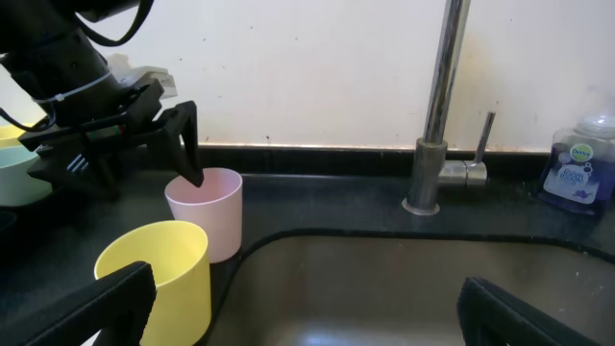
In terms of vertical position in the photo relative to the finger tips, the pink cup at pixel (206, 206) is further up.
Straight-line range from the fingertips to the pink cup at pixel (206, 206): 23.1 cm.
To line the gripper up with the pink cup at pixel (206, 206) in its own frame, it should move 10.1 cm to the left and 9.5 cm down.
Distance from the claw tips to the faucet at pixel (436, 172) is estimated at 37.6 cm.
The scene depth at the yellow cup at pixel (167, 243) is 27.8 cm.
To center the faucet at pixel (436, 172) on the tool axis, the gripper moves 17.1 cm to the right and 12.1 cm down.
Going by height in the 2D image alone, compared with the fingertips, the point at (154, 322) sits lower.
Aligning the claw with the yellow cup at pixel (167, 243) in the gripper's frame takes 12.6 cm to the left and 10.8 cm down.
